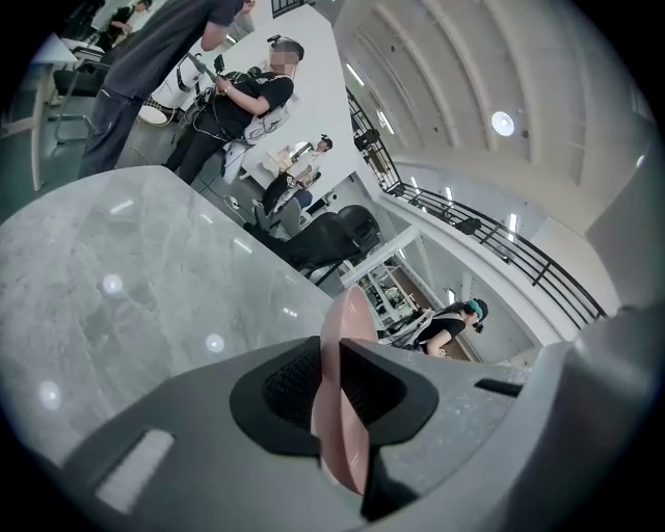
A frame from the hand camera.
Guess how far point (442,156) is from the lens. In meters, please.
Roughly 3.93 m.

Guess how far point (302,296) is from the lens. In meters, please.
Roughly 0.58 m.

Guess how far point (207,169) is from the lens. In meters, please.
Roughly 1.73 m.

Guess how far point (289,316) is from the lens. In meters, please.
Roughly 0.45 m.

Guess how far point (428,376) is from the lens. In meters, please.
Roughly 0.05 m.

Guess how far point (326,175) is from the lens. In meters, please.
Roughly 3.22 m.

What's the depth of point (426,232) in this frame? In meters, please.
Around 3.24 m.

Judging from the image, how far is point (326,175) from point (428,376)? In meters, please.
Estimated: 3.74 m.

